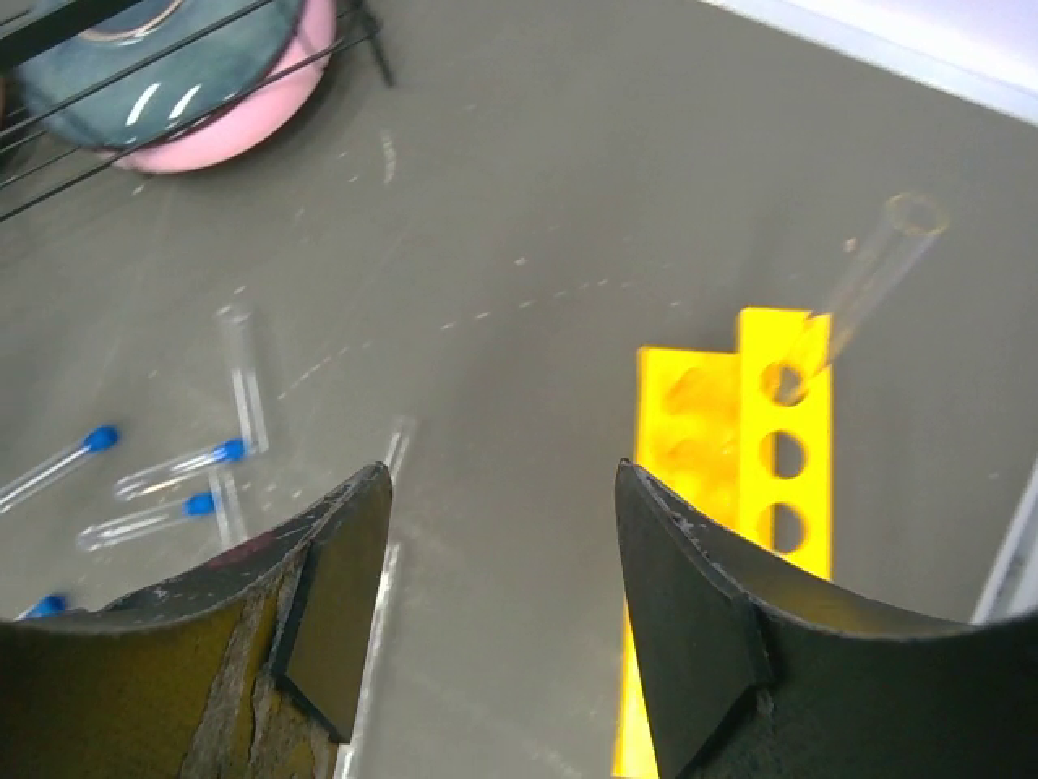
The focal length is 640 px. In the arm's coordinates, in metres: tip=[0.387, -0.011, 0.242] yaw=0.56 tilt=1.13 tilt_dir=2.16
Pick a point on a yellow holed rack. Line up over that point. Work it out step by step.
Yellow holed rack: at (711, 417)
Going straight down, the gripper lands at: (537, 528)
Error right in the image ~ 0.098 m
Error up in the image ~ 0.059 m
Image right, in the arm's axes = (cos(yaw), sin(yaw)) = (cos(0.56), sin(0.56)) = (0.847, 0.531)
Image up, in the arm's axes = (-sin(yaw), cos(yaw)) = (-0.531, 0.847)
Move = error right * image right + error up * image up = 0.098 * (0.847, 0.531) + 0.059 * (-0.531, 0.847) = (0.052, 0.102) m
Target = tip + move = (0.387, -0.011) + (0.052, 0.102) = (0.439, 0.091) m
Distance to move = sqrt(0.052**2 + 0.102**2) = 0.114 m
Lined up already (within 0.02 m)? 0.114 >= 0.02, so no
